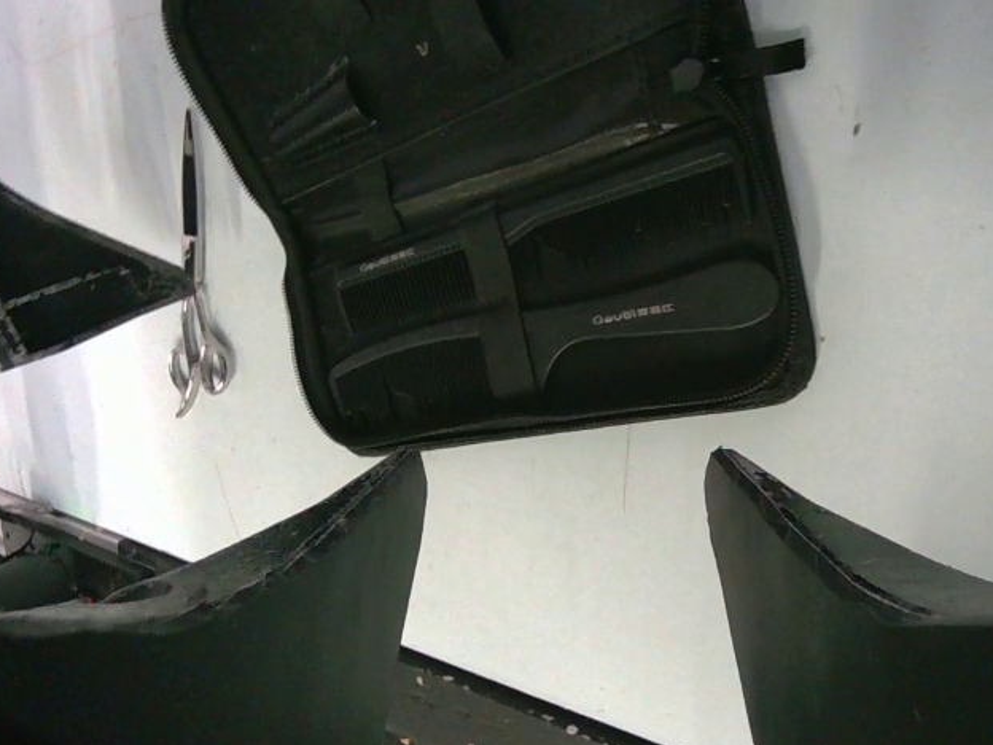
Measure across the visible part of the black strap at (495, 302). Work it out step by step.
Real size ~ 7.1 cm
Endpoints: (476, 212), (515, 398)
Size in pixels = sqrt((515 - 476)**2 + (398 - 212)**2) = 190 px
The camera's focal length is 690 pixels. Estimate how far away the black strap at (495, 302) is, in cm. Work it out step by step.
Depth = focal length * real size / size in pixels = 690 * 7.1 / 190 = 25.8 cm
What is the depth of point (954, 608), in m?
0.064
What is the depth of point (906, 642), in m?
0.062
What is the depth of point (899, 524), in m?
0.207
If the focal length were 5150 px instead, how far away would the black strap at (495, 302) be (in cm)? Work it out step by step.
Depth = focal length * real size / size in pixels = 5150 * 7.1 / 190 = 192.4 cm
